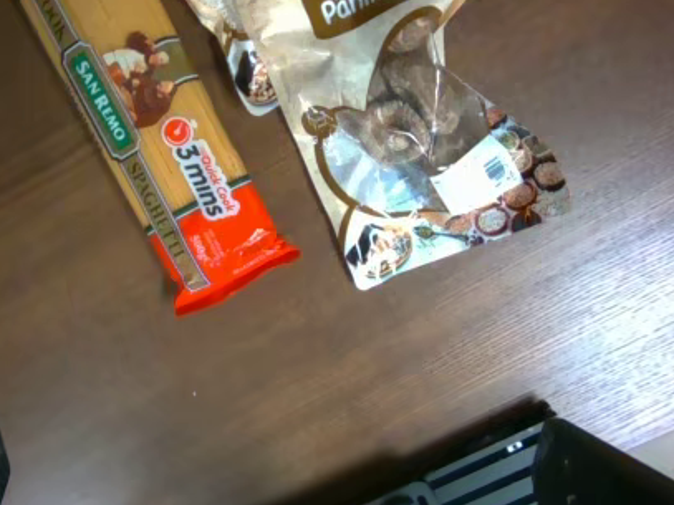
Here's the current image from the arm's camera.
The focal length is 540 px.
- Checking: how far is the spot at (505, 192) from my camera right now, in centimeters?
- around 35.8 cm
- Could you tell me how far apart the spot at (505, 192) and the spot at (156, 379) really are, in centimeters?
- around 28.7 cm
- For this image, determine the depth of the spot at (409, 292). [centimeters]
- around 39.6 cm
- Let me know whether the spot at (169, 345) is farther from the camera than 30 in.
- no
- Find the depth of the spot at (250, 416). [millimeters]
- around 411 mm
